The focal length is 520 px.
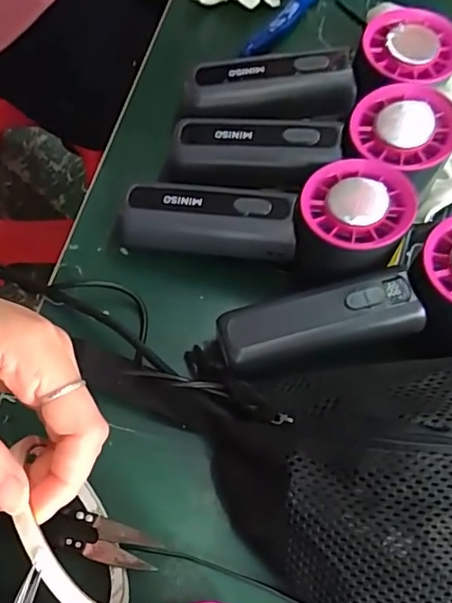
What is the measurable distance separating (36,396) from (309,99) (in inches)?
10.88

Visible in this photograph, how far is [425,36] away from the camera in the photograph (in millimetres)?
376

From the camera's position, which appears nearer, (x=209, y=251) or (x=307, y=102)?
(x=209, y=251)

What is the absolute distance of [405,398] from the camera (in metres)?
0.248

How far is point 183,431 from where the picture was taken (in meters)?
0.285

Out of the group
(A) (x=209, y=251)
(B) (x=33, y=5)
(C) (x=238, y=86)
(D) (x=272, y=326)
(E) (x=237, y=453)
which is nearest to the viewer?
(E) (x=237, y=453)

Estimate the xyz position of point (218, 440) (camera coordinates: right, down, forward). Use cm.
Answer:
(-0.4, 7.3, 26.6)

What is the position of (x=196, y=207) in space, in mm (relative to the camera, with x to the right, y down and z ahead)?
(-19, -48, 317)

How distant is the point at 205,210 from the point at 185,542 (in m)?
0.182

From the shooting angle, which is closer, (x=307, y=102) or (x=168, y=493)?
(x=168, y=493)

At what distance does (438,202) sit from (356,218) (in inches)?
3.37

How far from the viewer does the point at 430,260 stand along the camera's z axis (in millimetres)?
296

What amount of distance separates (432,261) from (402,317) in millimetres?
30

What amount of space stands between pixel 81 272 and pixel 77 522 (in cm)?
15.5

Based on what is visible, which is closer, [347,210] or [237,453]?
[237,453]

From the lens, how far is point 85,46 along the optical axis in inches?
25.57

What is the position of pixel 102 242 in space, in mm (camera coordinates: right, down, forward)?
(-79, -33, 334)

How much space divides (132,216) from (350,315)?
0.133m

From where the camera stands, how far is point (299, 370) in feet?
0.958

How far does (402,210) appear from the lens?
0.309 meters

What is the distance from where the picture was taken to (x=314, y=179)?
0.316 meters

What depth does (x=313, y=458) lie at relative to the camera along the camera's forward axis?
235mm

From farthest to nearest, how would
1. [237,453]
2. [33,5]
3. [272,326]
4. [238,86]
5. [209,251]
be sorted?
1. [33,5]
2. [238,86]
3. [209,251]
4. [272,326]
5. [237,453]
